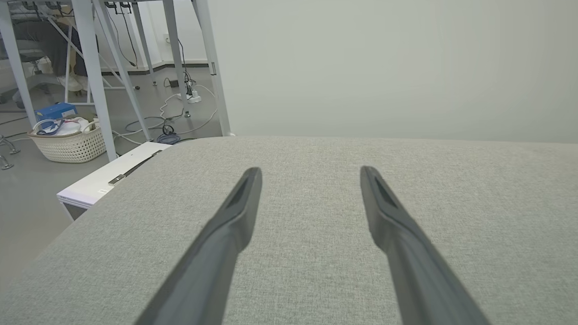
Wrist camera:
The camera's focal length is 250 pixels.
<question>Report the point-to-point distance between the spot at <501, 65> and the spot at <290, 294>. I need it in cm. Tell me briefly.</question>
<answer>About 71.7 cm apart.</answer>
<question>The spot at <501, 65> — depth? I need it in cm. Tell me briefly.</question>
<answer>About 56.6 cm from the camera.</answer>
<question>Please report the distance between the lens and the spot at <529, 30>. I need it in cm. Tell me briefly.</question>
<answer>Close to 51.6 cm.</answer>
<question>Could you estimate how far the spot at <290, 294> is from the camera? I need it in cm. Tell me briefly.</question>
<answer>I'd say 21.9 cm.</answer>
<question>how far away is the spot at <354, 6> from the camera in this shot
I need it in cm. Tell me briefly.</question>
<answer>Roughly 56.0 cm.</answer>
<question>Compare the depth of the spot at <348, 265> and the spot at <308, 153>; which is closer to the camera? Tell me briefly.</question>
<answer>The spot at <348, 265> is nearer the lens.</answer>
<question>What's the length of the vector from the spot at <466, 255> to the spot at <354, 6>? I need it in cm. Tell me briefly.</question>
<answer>Close to 56.2 cm.</answer>
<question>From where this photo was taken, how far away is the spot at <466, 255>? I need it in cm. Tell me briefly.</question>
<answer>The camera is 23.1 cm from the spot at <466, 255>.</answer>
